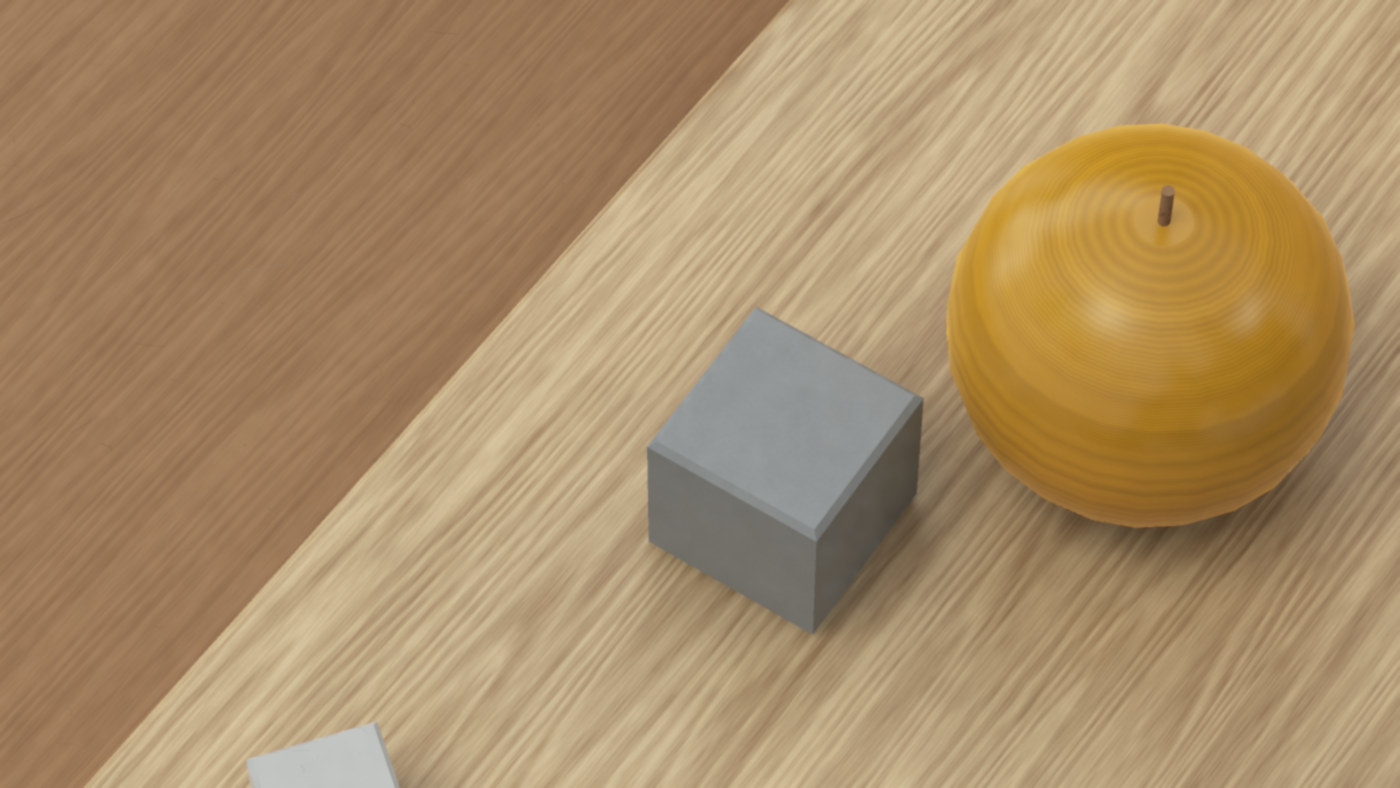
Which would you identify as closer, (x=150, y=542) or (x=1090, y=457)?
(x=1090, y=457)

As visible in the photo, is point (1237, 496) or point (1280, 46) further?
point (1280, 46)

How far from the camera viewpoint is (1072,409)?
932mm

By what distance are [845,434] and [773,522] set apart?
0.023 m

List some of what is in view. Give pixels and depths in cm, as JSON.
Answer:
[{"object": "cube", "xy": [784, 469], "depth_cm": 94.4}]

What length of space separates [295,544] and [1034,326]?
91.5 centimetres

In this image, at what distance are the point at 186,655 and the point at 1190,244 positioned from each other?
0.918 m

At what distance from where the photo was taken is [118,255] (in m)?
1.889

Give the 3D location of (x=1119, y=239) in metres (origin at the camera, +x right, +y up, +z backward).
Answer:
(0.079, 0.029, -0.931)

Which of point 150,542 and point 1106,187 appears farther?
point 150,542

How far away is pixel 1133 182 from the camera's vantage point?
939 millimetres

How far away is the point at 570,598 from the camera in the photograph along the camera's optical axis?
3.193 ft

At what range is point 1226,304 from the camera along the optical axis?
36.51 inches

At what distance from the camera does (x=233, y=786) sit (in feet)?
3.119

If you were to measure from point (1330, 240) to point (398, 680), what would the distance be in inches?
7.91

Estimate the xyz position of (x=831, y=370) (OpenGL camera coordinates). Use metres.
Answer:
(0.026, 0.005, -0.956)

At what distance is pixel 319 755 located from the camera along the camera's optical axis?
3.036 ft

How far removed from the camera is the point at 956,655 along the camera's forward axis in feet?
3.170
